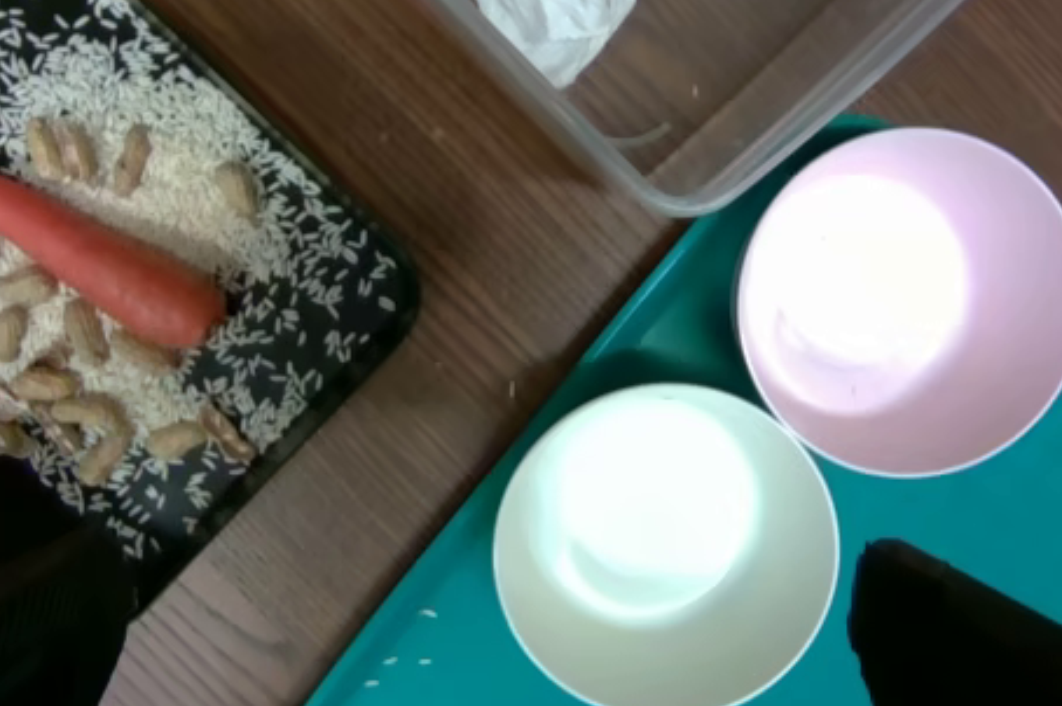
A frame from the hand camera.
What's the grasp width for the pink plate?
11.7 centimetres
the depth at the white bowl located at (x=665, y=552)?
29.9 centimetres
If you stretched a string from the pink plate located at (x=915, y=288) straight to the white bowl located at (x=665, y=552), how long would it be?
14.2 centimetres
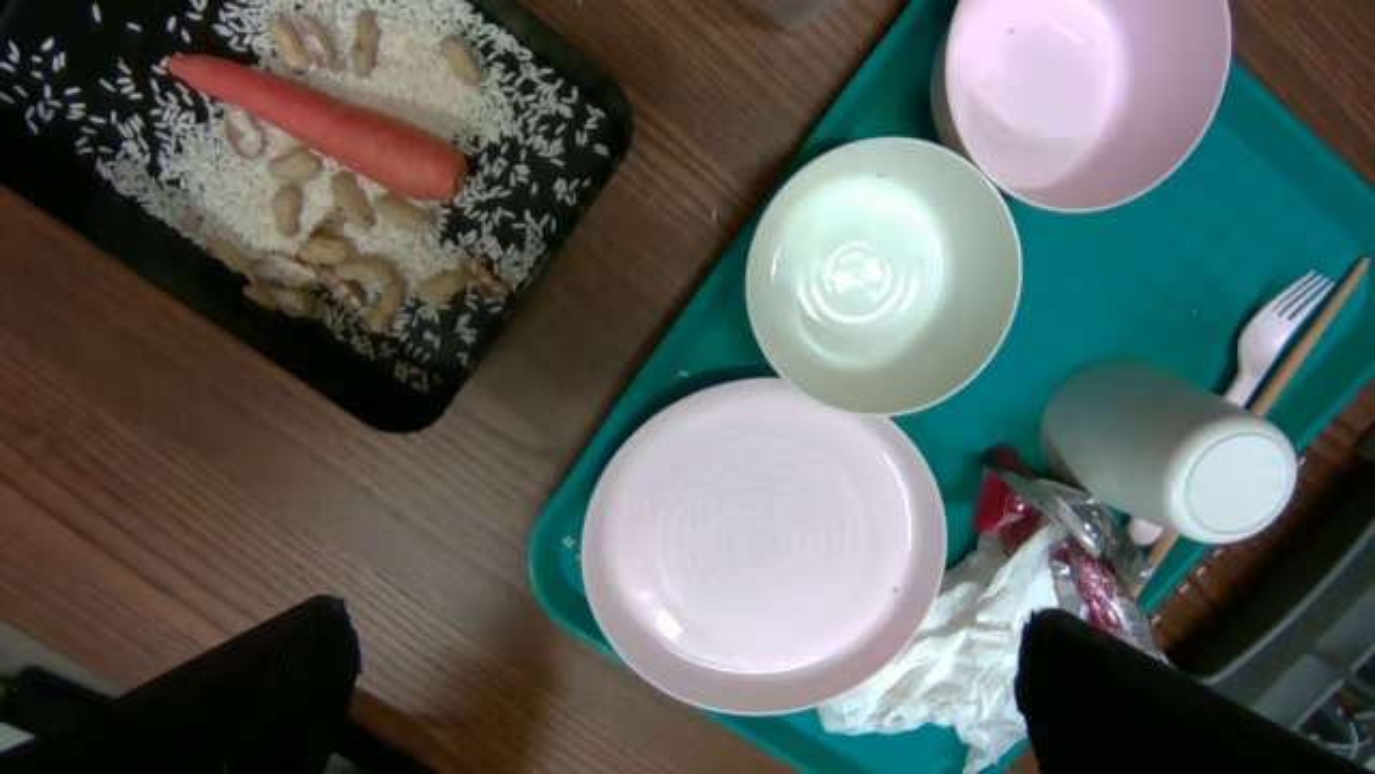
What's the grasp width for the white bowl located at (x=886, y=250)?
11.9 centimetres
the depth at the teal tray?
35.1 centimetres
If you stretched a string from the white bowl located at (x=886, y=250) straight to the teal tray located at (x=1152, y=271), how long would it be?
14.2 centimetres
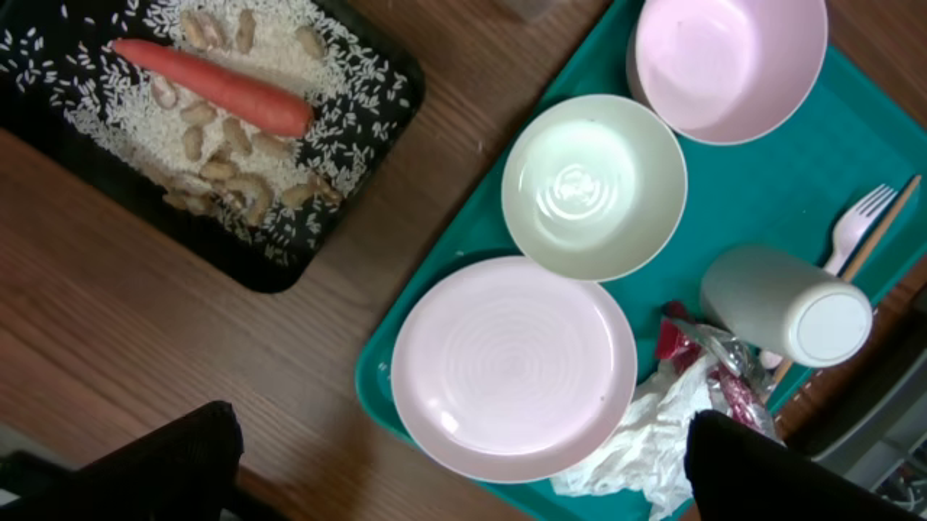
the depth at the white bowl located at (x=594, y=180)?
33.3 centimetres
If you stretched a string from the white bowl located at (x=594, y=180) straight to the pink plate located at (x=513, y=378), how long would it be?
16.5 centimetres
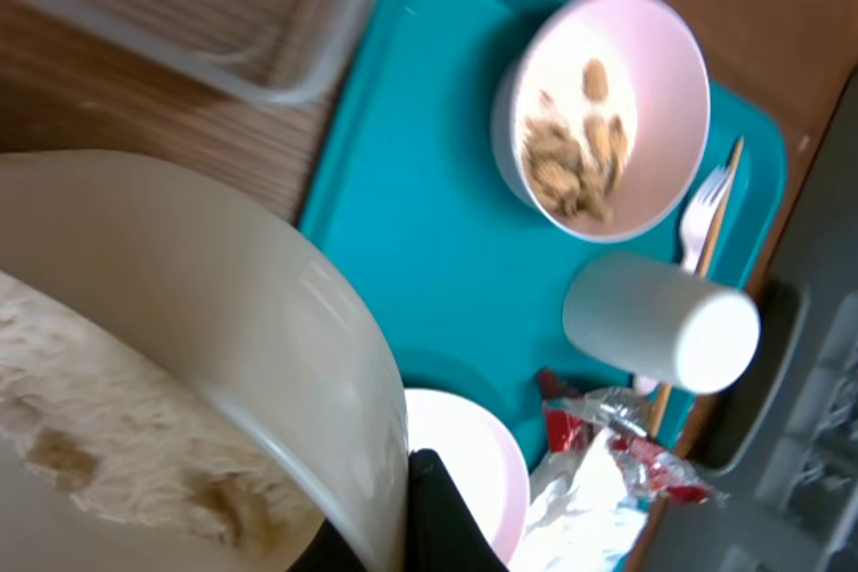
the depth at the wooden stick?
34.4 centimetres
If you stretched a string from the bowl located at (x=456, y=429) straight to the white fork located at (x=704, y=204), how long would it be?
22.2 centimetres
